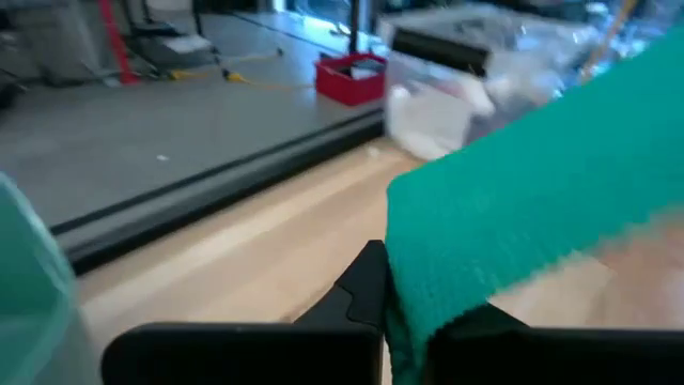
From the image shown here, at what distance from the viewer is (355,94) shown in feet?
9.076

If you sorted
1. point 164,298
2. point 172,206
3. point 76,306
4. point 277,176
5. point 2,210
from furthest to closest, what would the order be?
point 277,176 > point 172,206 > point 164,298 > point 2,210 > point 76,306

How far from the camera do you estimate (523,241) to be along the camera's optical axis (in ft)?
0.218

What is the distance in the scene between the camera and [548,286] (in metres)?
0.345

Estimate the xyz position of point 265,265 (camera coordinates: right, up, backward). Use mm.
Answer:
(-77, -68, -336)

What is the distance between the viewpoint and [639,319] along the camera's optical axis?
323 millimetres

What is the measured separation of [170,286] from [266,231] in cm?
10.6

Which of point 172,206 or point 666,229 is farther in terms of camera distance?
point 666,229

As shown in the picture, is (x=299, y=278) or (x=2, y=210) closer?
(x=2, y=210)

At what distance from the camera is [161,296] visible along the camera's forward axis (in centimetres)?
30.0

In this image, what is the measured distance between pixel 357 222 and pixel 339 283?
32.3 centimetres

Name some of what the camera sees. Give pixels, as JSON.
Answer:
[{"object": "bandage", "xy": [534, 203]}]

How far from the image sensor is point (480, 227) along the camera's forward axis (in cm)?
7.4

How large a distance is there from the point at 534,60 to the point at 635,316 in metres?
0.275

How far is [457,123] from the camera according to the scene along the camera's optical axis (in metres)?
0.410

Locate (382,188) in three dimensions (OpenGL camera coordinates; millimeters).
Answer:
(49, 9, -454)

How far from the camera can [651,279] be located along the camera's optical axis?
0.365 m

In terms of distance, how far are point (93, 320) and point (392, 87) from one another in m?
0.400
